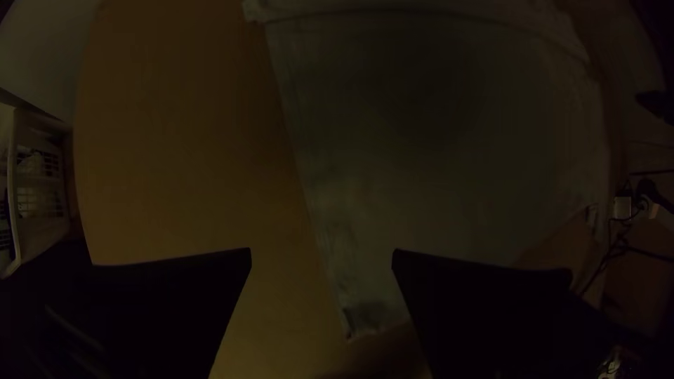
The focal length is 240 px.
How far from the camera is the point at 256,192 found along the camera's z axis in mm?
188

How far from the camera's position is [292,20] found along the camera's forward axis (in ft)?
0.64

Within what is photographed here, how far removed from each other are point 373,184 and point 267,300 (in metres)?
0.13

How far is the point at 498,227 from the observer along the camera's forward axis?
7.68 inches

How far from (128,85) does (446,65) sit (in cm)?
34.2

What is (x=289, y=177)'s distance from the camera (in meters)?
0.19

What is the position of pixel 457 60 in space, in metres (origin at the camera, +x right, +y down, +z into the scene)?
(0.142, -0.138, 0.198)

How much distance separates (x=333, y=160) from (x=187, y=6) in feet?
0.86

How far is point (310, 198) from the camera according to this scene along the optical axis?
189 millimetres

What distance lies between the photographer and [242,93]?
0.19m

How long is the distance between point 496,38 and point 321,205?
1.008 ft

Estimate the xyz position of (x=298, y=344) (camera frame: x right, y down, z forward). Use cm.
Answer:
(-2.0, 13.5, 18.5)

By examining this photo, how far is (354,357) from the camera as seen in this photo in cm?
18.6

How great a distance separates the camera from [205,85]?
18.9cm

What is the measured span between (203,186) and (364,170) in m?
0.13

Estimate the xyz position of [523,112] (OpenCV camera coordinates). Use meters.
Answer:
(0.239, -0.095, 0.201)

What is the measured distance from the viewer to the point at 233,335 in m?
0.18

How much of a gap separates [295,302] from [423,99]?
209mm
